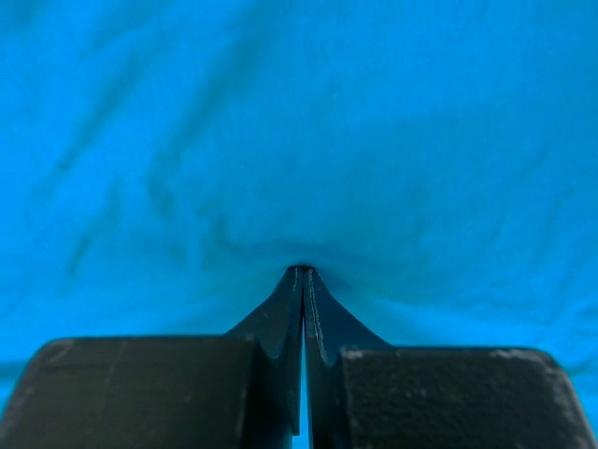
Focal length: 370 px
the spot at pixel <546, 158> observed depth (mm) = 132
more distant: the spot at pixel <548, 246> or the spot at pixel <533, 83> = spot at pixel <548, 246>
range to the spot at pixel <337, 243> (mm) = 142
